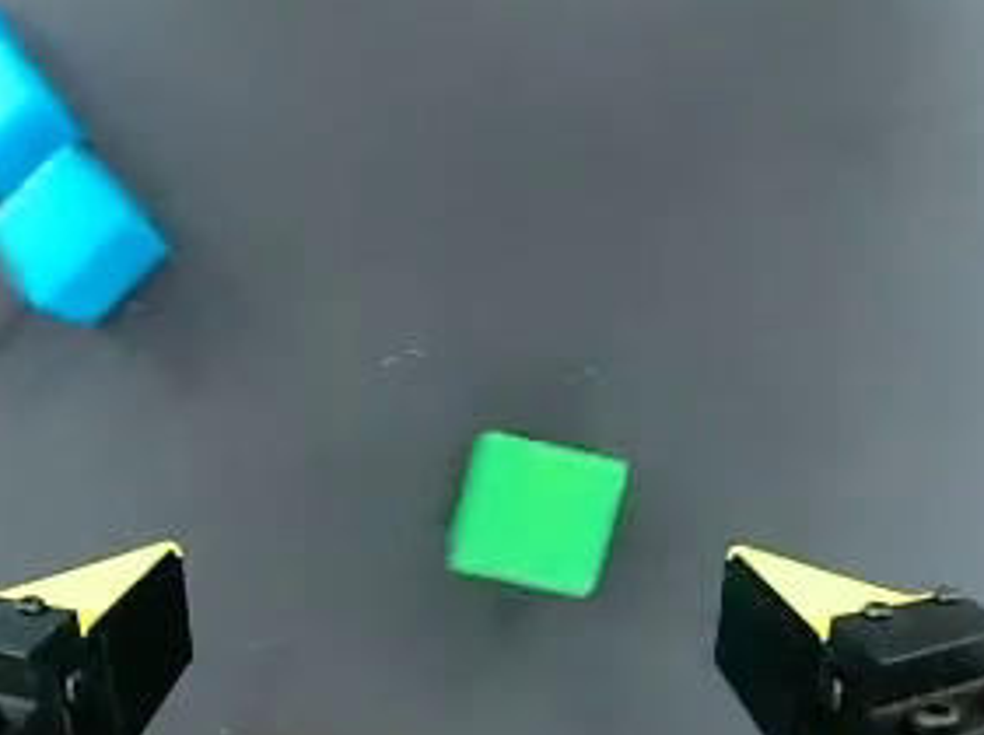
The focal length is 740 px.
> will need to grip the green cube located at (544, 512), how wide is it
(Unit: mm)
Around 34 mm
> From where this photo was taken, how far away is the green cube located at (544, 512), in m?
Around 0.152 m
